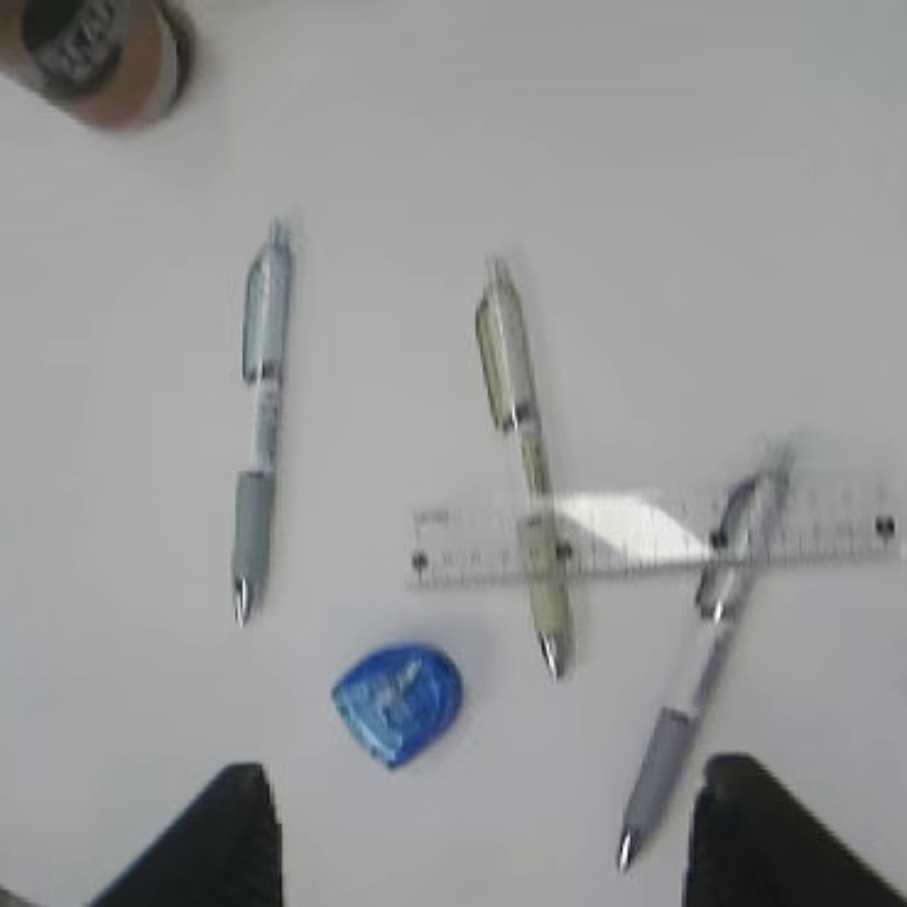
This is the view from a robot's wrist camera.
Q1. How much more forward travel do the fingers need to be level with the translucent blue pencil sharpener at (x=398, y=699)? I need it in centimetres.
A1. 24.6 cm

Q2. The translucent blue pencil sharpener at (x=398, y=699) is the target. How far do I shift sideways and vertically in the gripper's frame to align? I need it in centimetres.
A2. left: 2.2 cm, down: 14.2 cm

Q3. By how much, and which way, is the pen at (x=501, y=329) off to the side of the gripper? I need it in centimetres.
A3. right: 1.4 cm

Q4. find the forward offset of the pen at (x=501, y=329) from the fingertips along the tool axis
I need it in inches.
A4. 11.8 in

